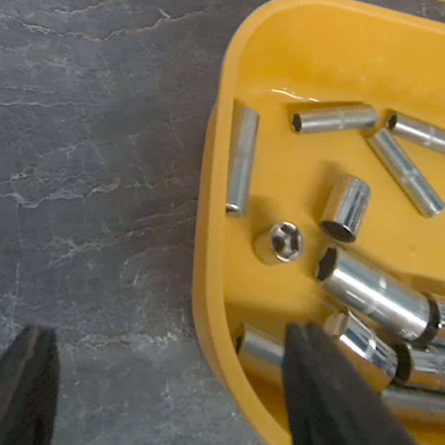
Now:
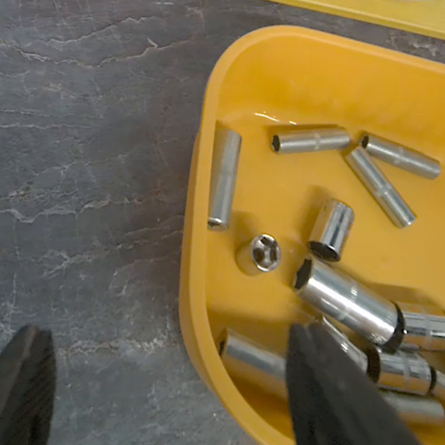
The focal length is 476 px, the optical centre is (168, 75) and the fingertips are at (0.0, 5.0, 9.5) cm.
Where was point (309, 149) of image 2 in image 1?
[332, 128]
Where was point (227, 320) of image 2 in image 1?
[246, 314]
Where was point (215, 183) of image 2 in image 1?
[232, 166]
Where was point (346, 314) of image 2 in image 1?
[374, 307]
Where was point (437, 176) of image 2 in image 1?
out of view
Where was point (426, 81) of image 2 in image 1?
out of view
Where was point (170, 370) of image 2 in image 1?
[185, 366]
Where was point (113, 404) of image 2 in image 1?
[124, 403]
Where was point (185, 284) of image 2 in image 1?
[200, 276]
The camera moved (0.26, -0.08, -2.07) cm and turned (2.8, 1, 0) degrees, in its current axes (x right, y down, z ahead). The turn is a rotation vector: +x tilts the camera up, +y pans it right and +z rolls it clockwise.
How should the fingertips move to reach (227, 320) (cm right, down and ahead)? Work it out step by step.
In image 1: (246, 314)
Lens distortion: small
Corrected for the turn = (246, 314) rotated by (-2.8, -1, 0) degrees = (239, 343)
Shift in y = 343 - 320 = 23 px
Pixels from centre = 343 - 75 = 268 px
Depth = (focal length × move down - pixels from centre × move ahead) / shift = (476 × (-0.08) - 268 × (-2.07)) / 23 = (-38.08 - (-554.76)) / 23 = 516.68 / 23 = 22.5 cm
Right of the camera ≈ 2.8 cm
Down from the camera ≈ 10.9 cm
Offset = (right, down, depth) - fingertips = (2.8, 10.9, 22.5) - (0.0, 5.0, 9.5) = (2.8, 5.9, 13.0) cm
Between the fingers? no
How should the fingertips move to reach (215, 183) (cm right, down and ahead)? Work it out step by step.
In image 1: (232, 166)
Lens distortion: small
Corrected for the turn = (232, 166) rotated by (-2.8, -1, 0) degrees = (224, 190)
Shift in x = 224 - 215 = 9 px, too small to triangulate
Depth ≈ 23.8 cm
Right of the camera ≈ 2.4 cm
Down from the camera ≈ 5.1 cm
Offset = (right, down, depth) - fingertips = (2.4, 5.1, 23.8) - (0.0, 5.0, 9.5) = (2.4, 0.1, 14.3) cm
Between the fingers? no
